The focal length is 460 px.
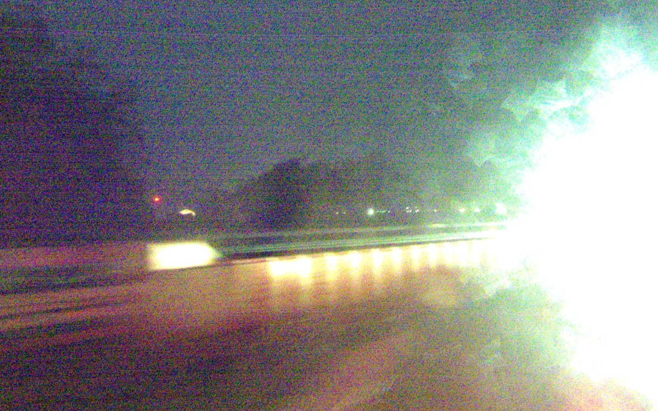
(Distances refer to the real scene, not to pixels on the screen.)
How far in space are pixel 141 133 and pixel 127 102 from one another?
754cm

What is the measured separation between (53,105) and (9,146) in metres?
4.94

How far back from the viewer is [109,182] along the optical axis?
150ft

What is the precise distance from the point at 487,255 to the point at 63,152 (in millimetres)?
38247

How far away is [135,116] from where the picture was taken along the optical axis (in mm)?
52939

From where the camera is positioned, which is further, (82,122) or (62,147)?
(62,147)

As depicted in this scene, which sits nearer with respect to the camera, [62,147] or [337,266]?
[337,266]

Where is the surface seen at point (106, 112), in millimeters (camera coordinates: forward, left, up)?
(46686, 22969, 9296)

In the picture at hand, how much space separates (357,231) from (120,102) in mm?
36156

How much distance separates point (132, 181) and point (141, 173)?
18.0 feet

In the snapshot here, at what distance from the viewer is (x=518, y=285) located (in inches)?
353

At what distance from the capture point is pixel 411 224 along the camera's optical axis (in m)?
20.0

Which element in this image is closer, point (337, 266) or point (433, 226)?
point (337, 266)

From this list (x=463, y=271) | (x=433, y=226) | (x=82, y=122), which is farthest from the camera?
(x=82, y=122)

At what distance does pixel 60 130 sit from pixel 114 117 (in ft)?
21.4

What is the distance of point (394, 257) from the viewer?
25.0 feet

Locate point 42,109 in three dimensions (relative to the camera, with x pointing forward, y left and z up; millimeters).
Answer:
(29063, 18556, 5978)

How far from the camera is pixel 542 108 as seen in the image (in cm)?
1255

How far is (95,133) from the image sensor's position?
39.8m

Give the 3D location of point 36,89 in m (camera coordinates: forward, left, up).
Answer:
(32.95, 21.49, 8.23)

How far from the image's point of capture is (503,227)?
76.3ft

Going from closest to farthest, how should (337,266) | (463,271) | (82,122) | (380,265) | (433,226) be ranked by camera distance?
(337,266), (380,265), (463,271), (433,226), (82,122)

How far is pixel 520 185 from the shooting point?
1291 centimetres
